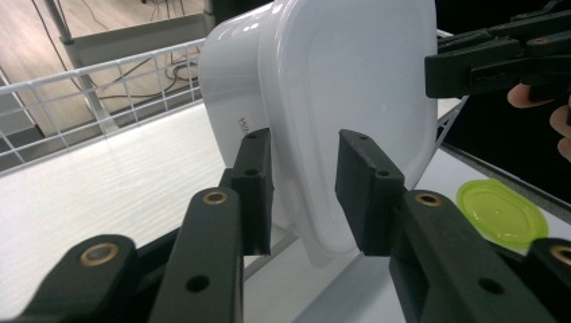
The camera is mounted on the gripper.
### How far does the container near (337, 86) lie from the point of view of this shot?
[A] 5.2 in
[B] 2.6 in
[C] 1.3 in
A

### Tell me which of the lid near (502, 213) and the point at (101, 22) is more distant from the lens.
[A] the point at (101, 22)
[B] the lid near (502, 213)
A

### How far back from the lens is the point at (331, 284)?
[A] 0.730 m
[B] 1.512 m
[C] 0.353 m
C

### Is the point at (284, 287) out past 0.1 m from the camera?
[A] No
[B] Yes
B

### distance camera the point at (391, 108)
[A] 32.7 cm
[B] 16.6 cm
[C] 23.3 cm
B

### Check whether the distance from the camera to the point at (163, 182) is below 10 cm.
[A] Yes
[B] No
B

